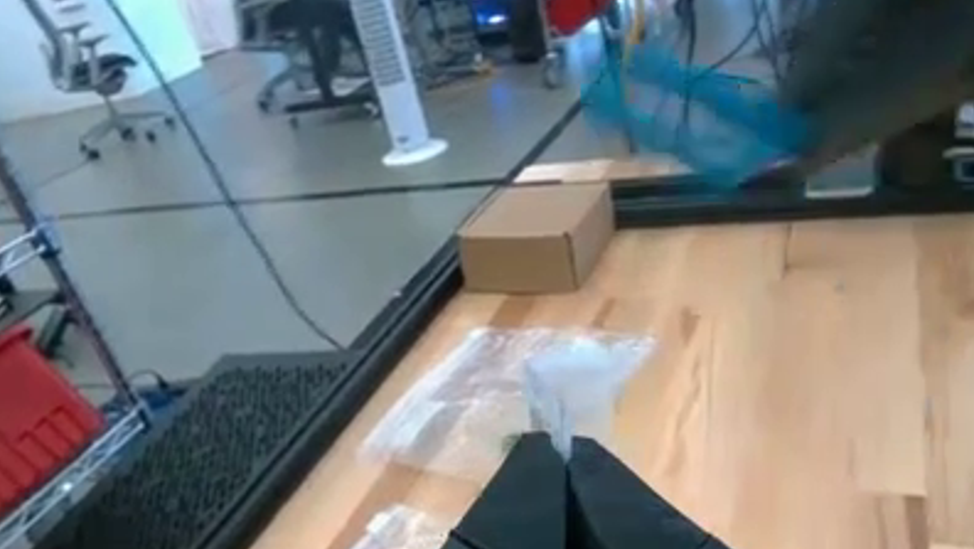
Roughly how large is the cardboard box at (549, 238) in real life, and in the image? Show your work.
Physical size ≈ 12.9 cm
Endpoints: (458, 238), (608, 238)
Apparent size = 608 − 458 = 150 px
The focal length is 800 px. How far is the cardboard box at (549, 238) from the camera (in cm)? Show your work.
Depth = focal length × physical size ÷ apparent size = 800 × 12.9 ÷ 150 = 68.8 cm
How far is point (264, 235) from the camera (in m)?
3.21
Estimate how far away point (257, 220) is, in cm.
337.9
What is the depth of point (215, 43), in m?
4.58
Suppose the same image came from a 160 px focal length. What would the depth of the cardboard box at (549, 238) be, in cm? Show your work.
Depth = focal length × physical size ÷ apparent size = 160 × 12.9 ÷ 150 = 13.8 cm
